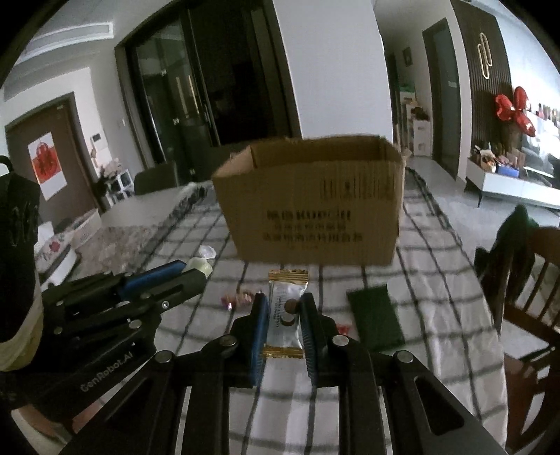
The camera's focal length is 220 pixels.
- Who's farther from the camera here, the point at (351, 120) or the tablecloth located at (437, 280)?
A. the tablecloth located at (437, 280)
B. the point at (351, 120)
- B
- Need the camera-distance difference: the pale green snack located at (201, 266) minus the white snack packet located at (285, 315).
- 26 millimeters.
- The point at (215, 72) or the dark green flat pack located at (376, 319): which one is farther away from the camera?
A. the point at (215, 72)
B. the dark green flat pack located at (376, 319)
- A
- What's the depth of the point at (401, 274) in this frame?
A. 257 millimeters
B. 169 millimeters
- A
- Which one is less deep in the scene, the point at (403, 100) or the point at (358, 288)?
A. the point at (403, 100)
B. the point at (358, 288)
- B
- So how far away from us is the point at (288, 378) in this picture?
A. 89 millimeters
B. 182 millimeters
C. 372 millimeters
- B
